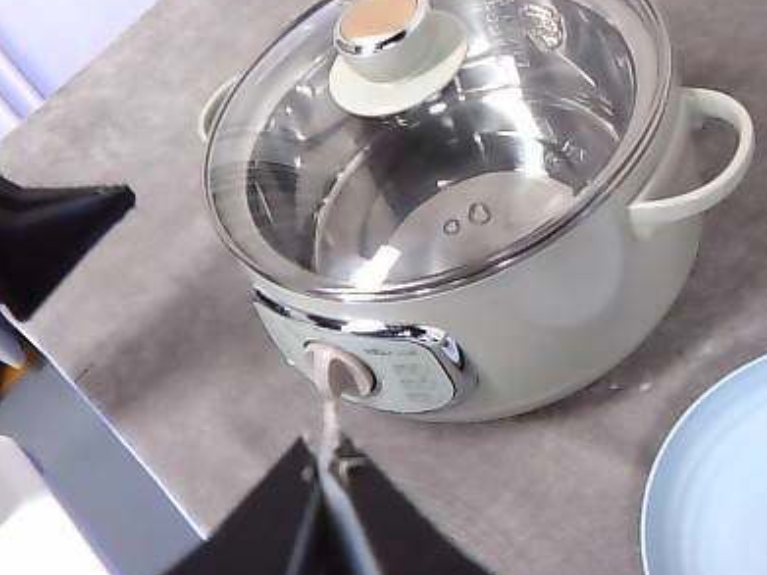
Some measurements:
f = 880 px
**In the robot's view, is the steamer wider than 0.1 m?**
yep

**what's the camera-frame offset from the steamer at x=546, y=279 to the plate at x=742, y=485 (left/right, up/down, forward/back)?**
0.095 m right, 0.094 m down, 0.026 m forward

